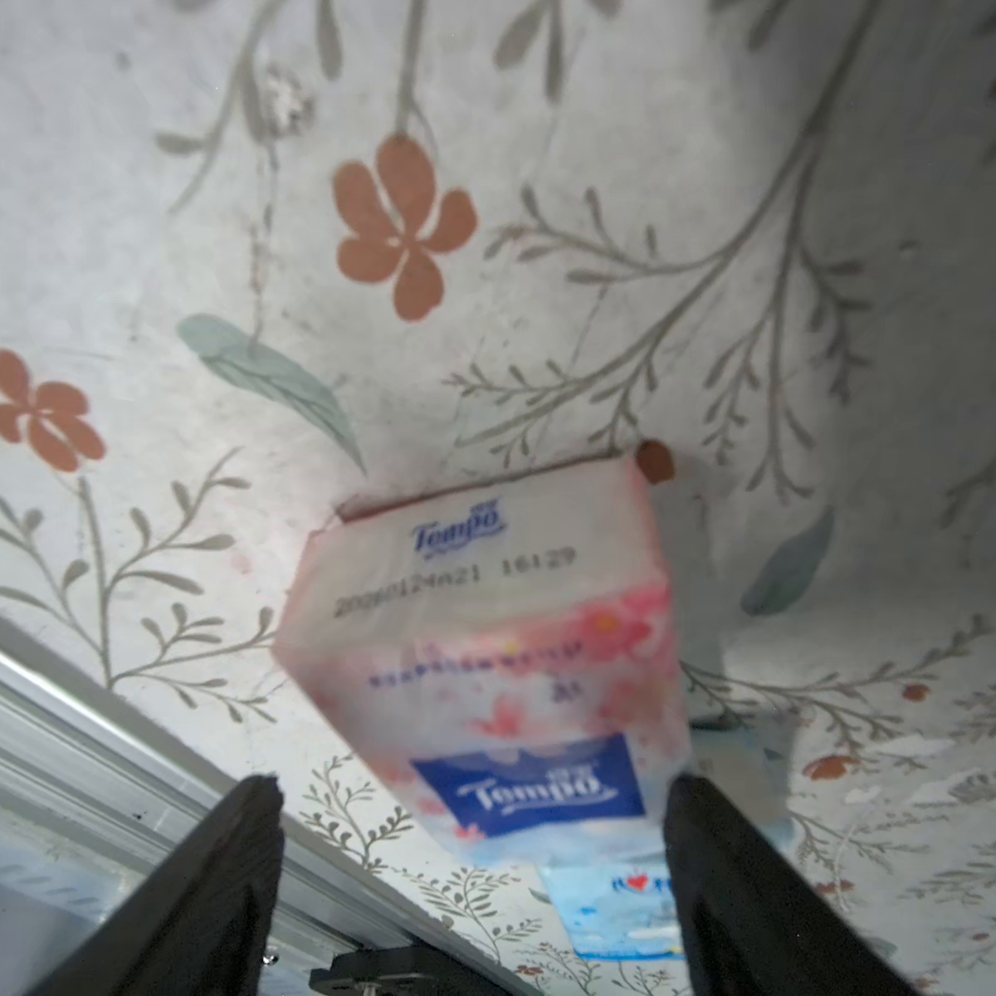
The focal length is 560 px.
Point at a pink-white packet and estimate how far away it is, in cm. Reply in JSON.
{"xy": [484, 654], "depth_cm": 6.9}
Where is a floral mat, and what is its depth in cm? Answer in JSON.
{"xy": [54, 215], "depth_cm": 6.8}
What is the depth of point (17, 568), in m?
0.106
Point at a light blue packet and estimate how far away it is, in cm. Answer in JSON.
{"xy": [623, 915], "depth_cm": 12.9}
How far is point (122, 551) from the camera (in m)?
0.102
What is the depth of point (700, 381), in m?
0.078
